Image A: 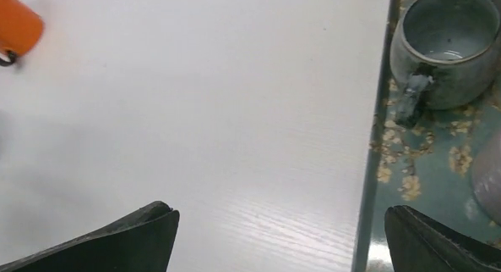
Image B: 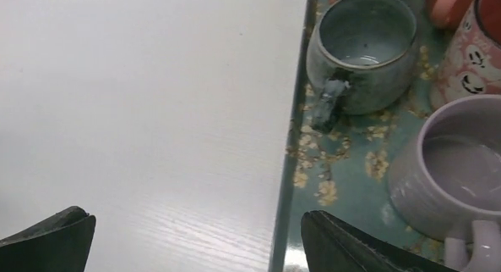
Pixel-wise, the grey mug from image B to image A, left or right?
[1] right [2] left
[1] right
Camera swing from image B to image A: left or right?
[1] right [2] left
[2] left
